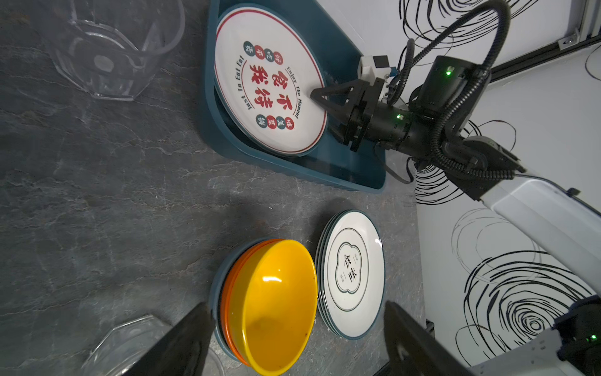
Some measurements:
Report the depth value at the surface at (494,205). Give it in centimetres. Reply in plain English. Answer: The camera sees the surface at (494,205) at a depth of 26.5 cm.
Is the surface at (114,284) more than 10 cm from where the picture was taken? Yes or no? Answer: yes
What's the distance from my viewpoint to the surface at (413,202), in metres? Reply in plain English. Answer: From the viewpoint of this photo, the surface at (413,202) is 0.707 m away.
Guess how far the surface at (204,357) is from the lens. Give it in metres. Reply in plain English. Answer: Relative to the camera, the surface at (204,357) sits at a depth of 0.087 m.
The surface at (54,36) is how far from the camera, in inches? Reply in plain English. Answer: The range from the camera to the surface at (54,36) is 6.7 in.
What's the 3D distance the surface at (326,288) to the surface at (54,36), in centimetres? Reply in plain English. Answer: The surface at (54,36) lies at a distance from the surface at (326,288) of about 39.0 cm.
